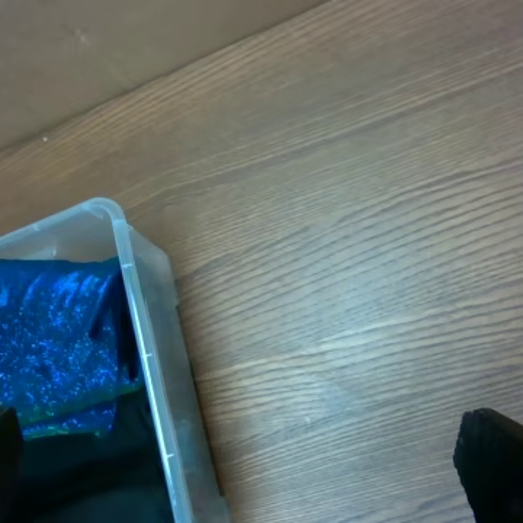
how far ahead along the gripper direction is the container at pixel (83, 234)
(A) 56 millimeters
(B) 104 millimeters
(C) 194 millimeters
(D) 363 millimeters
D
Please report the distance between the fingertips and the blue sequined cloth at pixel (12, 331).
(A) 196 millimeters
(B) 380 millimeters
B
How big is the sideways gap from the hand to the container at pixel (83, 234), and which way?
(A) 156 millimeters to the left
(B) 156 millimeters to the right
A
